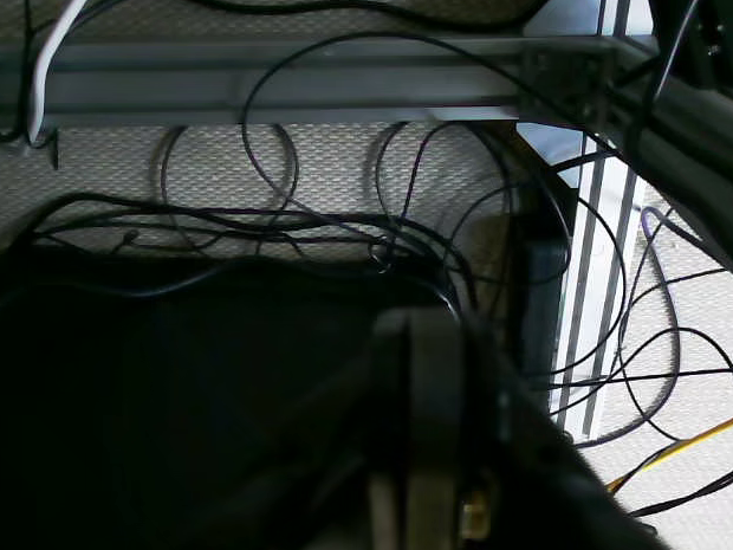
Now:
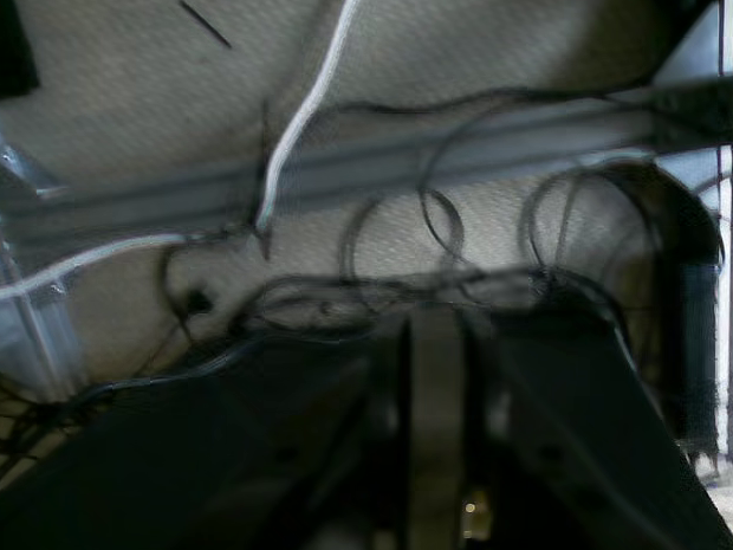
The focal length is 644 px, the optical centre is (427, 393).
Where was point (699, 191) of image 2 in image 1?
[558, 169]
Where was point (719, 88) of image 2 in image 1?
[591, 60]
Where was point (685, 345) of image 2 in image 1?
[527, 326]
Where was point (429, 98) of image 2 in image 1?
[256, 0]
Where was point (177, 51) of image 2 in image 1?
out of view
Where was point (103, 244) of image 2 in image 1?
out of view
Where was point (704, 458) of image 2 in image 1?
hidden
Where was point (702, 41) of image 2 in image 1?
out of view
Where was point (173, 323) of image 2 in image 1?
out of view
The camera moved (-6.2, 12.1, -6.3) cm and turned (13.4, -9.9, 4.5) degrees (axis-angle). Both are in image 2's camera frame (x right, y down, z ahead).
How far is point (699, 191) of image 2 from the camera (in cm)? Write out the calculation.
In image 1: (558, 169)
Lens distortion: small
Without the rotation = (558, 169) rotated by (-13.4, 9.9, -4.5) degrees = (657, 308)
Disparity in y = 308 - 191 = 117 px
Pixels from centre = 308 - 393 = -85 px
Depth = (focal length × move down - pixels from centre × move ahead) / disparity = (644 × 12.1 - (-85) × (-6.3)) / 117 = (7792.4 - 535.5) / 117 = 7256.9 / 117 = 62.0 cm
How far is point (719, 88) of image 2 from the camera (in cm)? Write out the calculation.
In image 1: (591, 60)
Lens distortion: small
Without the rotation = (591, 60) rotated by (-13.4, 9.9, -4.5) degrees = (675, 206)
Disparity in y = 206 - 88 = 118 px
Pixels from centre = 206 - 393 = -187 px
Depth = (focal length × move down - pixels from centre × move ahead) / disparity = (644 × 12.1 - (-187) × (-6.3)) / 118 = (7792.4 - 1178.1) / 118 = 6614.3 / 118 = 56.1 cm
